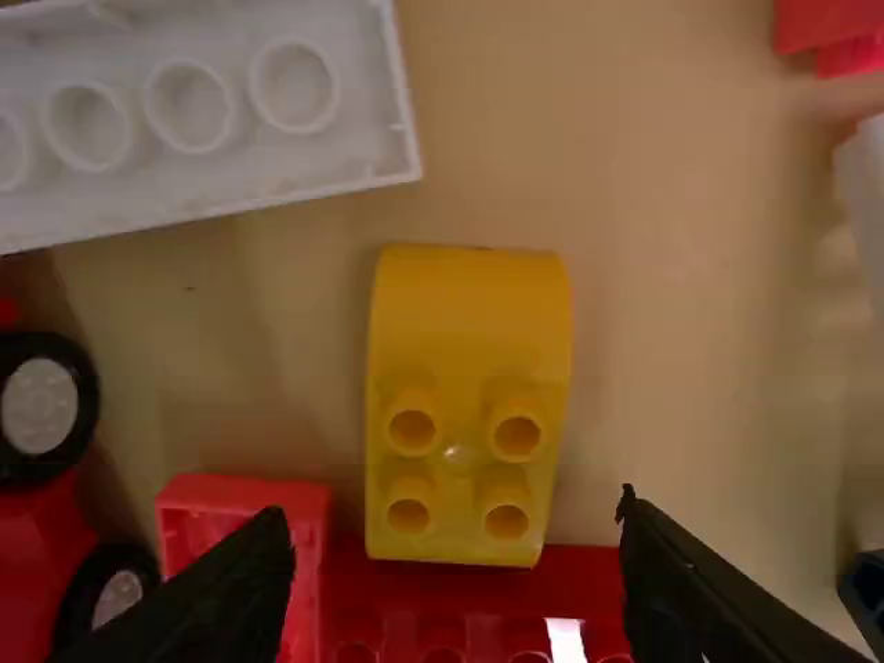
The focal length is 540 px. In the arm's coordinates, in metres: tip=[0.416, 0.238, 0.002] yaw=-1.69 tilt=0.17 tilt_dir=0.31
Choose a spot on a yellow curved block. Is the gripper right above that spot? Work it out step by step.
Yellow curved block: pixel (470, 325)
Spot straight below the gripper: (457, 526)
Gap right in the picture ≈ 0.003 m
Gap up in the picture ≈ 0.038 m
Picture right, in the arm's axes = (cos(yaw), sin(yaw)) = (cos(-1.69), sin(-1.69)) = (-0.119, -0.993)
Picture up, in the arm's axes = (-sin(yaw), cos(yaw)) = (0.993, -0.119)
Move = gap right * picture right + gap up * picture up = 0.003 * (-0.119, -0.993) + 0.038 * (0.993, -0.119) = (0.037, -0.008) m
Target = tip + move = (0.416, 0.238) + (0.037, -0.008) = (0.453, 0.230) m
Length of the move = sqrt(0.037^2 + (-0.008)^2) = 0.038 m
Lined up (within 0.02 m)? 0.038 >= 0.02, so no
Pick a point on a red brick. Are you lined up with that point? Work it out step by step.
Red brick: pixel (430, 596)
Spot straight below the gripper: (457, 526)
Gap right in the picture ≈ -0.006 m
Gap up in the picture ≈ -0.020 m
Picture right, in the arm's axes = (cos(yaw), sin(yaw)) = (cos(-1.69), sin(-1.69)) = (-0.119, -0.993)
Picture up, in the arm's axes = (-sin(yaw), cos(yaw)) = (0.993, -0.119)
Move = gap right * picture right + gap up * picture up = -0.006 * (-0.119, -0.993) + (-0.020) * (0.993, -0.119) = (-0.019, 0.008) m
Target = tip + move = (0.416, 0.238) + (-0.019, 0.008) = (0.397, 0.246) m
Length of the move = sqrt((-0.019)^2 + 0.008^2) = 0.021 m
Lined up (within 0.02 m)? 0.021 >= 0.02, so no
